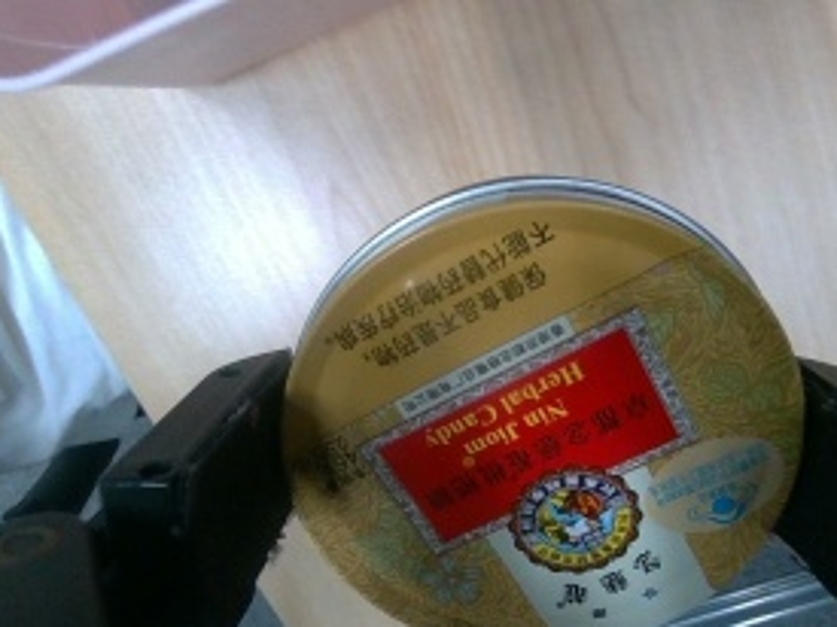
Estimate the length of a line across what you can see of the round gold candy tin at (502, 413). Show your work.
True size ≈ 6.7 cm
Opposite edges: (287, 413), (801, 413)
Apparent size = 801 - 287 = 514 px
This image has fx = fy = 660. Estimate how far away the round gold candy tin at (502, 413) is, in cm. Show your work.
Depth = focal length * true size / apparent size = 660 * 6.7 / 514 = 8.6 cm
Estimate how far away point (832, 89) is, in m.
0.271
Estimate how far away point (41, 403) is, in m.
0.349
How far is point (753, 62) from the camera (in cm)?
26.5
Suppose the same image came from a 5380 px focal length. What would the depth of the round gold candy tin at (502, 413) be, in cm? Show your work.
Depth = focal length * true size / apparent size = 5380 * 6.7 / 514 = 70.1 cm
